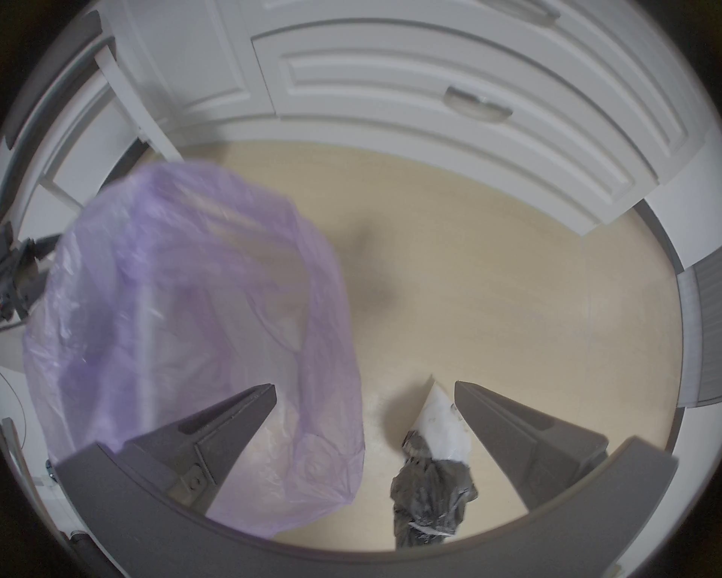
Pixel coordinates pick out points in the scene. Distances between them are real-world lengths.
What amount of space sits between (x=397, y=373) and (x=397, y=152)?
16.79 inches

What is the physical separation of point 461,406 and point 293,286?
244 millimetres

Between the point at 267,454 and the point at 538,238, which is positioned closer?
the point at 267,454

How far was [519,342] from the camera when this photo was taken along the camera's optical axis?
264mm

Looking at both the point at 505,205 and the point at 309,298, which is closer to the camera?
the point at 309,298

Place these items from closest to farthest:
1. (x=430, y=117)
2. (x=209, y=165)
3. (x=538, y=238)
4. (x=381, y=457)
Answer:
(x=381, y=457) → (x=430, y=117) → (x=538, y=238) → (x=209, y=165)

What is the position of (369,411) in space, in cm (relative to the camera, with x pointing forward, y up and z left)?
(24.7, -17.1, -1.3)

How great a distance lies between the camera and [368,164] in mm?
369

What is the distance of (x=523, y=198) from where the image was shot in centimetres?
33.1

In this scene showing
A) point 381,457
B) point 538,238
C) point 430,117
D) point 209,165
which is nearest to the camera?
point 381,457

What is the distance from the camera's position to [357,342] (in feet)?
0.903

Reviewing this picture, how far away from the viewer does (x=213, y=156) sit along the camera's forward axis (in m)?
0.413

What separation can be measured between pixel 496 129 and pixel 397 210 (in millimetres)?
233

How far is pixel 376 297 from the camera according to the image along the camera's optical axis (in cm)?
29.2

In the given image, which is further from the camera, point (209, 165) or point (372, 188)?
point (209, 165)

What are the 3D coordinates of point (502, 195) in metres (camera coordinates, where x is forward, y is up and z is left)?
(0.344, 0.204, -0.311)

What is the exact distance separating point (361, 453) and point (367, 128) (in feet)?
1.860

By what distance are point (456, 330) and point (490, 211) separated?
25.5 cm

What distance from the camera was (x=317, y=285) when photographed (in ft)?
0.899

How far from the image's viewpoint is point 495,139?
24.5 cm

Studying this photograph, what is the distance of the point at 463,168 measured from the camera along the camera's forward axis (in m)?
0.339

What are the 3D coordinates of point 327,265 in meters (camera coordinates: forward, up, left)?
(0.303, 0.037, 0.052)

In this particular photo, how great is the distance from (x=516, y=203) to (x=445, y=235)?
0.221m
